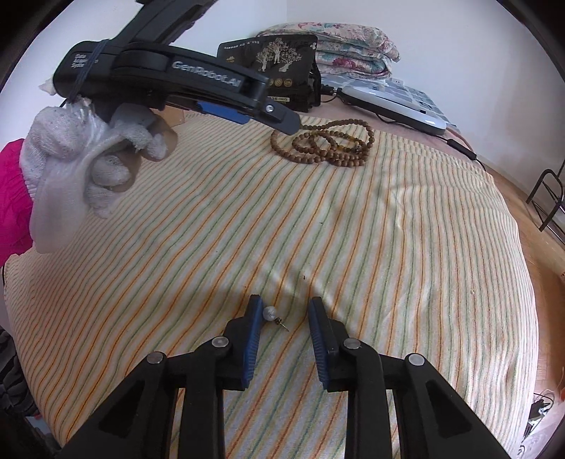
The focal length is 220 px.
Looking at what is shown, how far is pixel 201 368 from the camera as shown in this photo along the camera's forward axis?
0.062 meters

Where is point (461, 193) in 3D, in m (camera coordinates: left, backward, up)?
(-0.207, -0.186, 0.060)

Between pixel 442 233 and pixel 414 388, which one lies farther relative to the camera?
pixel 442 233

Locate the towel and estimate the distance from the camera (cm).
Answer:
(405, 247), 14.6 cm

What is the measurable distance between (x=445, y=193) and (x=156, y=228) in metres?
0.287

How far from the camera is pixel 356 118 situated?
322 mm

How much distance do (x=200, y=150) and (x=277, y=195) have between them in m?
0.133

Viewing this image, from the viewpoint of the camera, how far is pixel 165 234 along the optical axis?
153 millimetres

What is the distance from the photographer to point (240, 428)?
0.252 ft

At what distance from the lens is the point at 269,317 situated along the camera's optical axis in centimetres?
11.6

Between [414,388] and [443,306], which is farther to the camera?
[443,306]

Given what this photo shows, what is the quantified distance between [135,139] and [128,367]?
0.138 meters

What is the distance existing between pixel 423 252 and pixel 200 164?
0.232 meters

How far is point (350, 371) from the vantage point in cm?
6.6

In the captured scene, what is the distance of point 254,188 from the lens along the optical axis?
0.605ft

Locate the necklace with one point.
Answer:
(323,142)

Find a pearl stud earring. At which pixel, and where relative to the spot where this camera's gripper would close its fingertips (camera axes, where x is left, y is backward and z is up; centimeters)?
(271, 314), offset (0.8, 1.3, -0.2)

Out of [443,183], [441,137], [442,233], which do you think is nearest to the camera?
[442,233]

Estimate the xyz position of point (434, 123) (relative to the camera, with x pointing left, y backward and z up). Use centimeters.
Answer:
(-29.3, -29.7, 23.6)

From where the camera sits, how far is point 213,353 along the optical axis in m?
0.069
